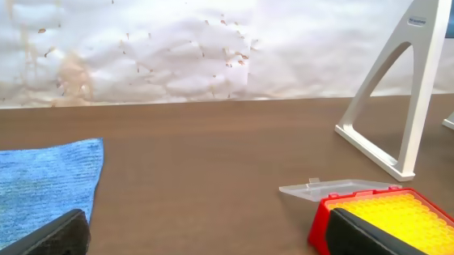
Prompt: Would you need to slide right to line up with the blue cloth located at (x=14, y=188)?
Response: Nope.

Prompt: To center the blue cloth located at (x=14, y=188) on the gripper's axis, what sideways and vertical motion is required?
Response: Left 10.2 inches, down 5.9 inches.

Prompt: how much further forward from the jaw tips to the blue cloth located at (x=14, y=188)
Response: About 7.3 inches.

